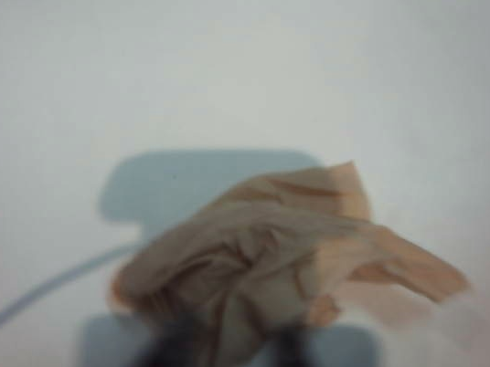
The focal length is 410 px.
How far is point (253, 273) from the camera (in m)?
0.13
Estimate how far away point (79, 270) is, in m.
0.14
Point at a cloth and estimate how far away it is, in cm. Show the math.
Location: (257, 263)
Edges: (254, 178), (300, 320)
Apparent span = √((300 − 254)² + (320 − 178)²) = 149 px
True span ≈ 5.0 cm
Distance from the camera = focal length × true span ÷ apparent span = 410 × 5.0 ÷ 149 = 13.8 cm
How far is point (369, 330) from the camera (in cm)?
12.9
